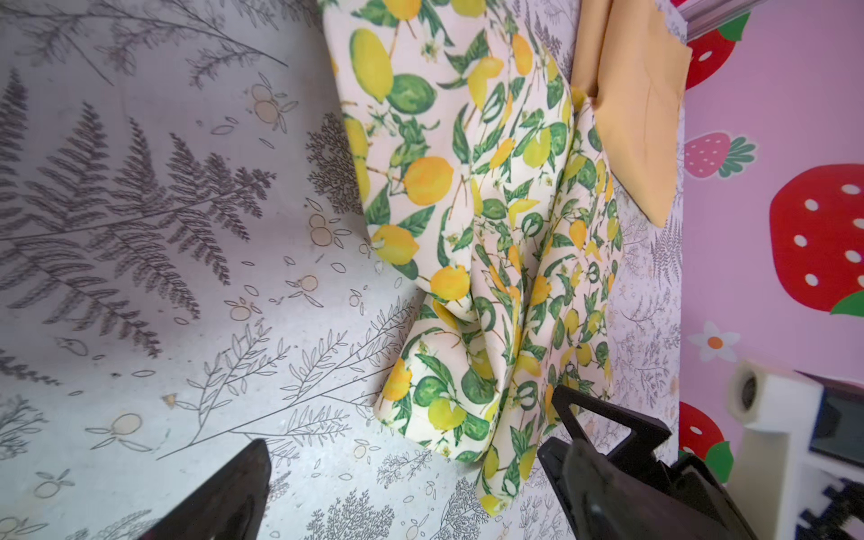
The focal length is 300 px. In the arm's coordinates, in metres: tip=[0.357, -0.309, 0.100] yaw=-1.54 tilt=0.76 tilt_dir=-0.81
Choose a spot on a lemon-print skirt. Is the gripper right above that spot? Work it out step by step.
Lemon-print skirt: at (484, 181)
Where the gripper would land: (332, 379)
Offset right in the picture ≈ 0.096 m
Offset up in the picture ≈ 0.112 m
Picture right, in the arm's axes = (cos(yaw), sin(yaw)) = (cos(-1.54), sin(-1.54)) = (0.031, -1.000)
Picture up, in the arm's axes = (-sin(yaw), cos(yaw)) = (1.000, 0.031)
Move = offset right · picture right + offset up · picture up = 0.096 · (0.031, -1.000) + 0.112 · (1.000, 0.031) = (0.115, -0.093) m
Target = tip + move = (0.357, -0.309) + (0.115, -0.093) = (0.472, -0.402) m
Distance to move = √(0.115² + (-0.093)²) = 0.148 m
Lined up (within 0.02 m)? 0.148 ≥ 0.02, so no
